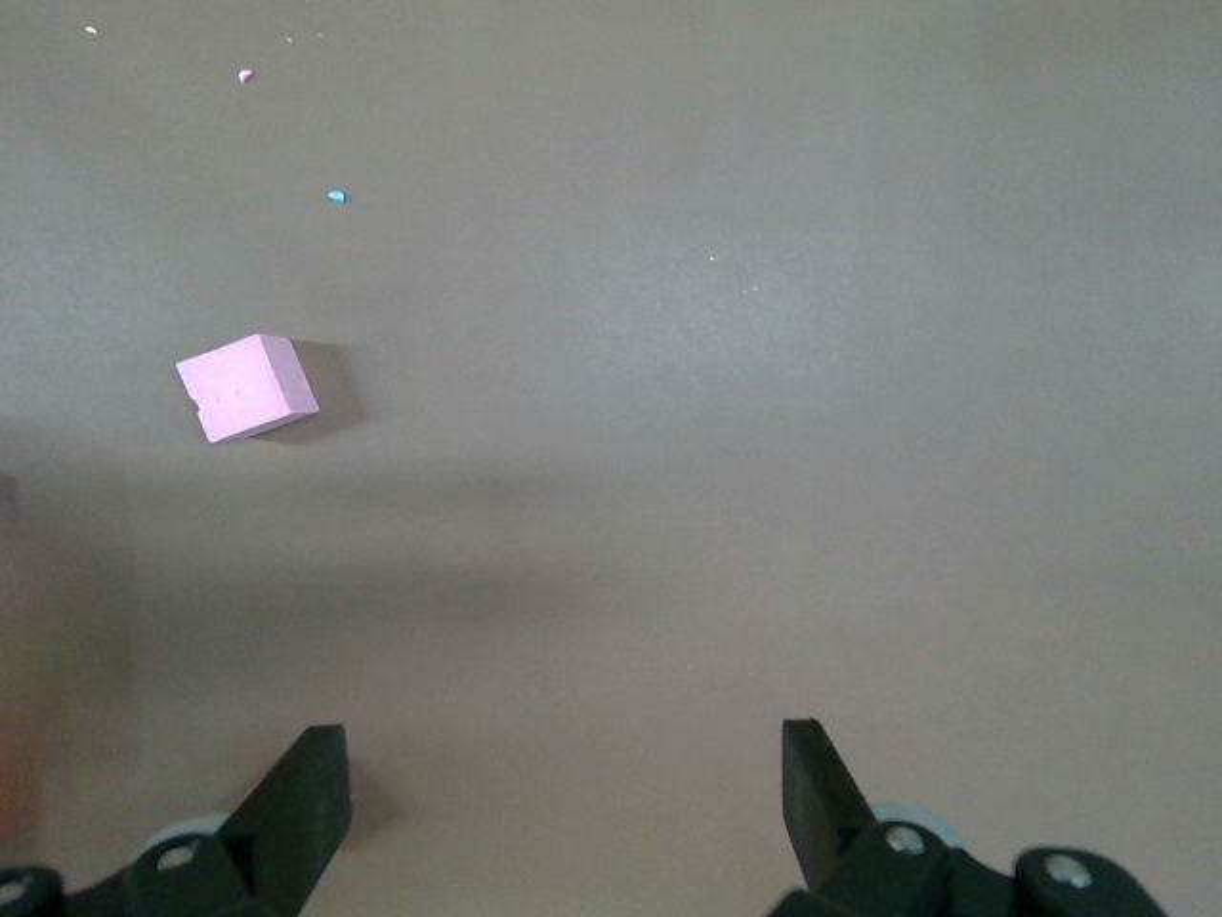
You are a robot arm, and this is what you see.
I'd like the distance from the camera to the pink block at (249,386). In inches, please. Tell me briefly. -> Relative to the camera, the pink block at (249,386) sits at a depth of 20.1 inches.
Judging by the image, how wide do you think the pink block at (249,386) is? In inches, please. Tell me briefly. -> The span of the pink block at (249,386) from edge to edge is 2.9 inches.
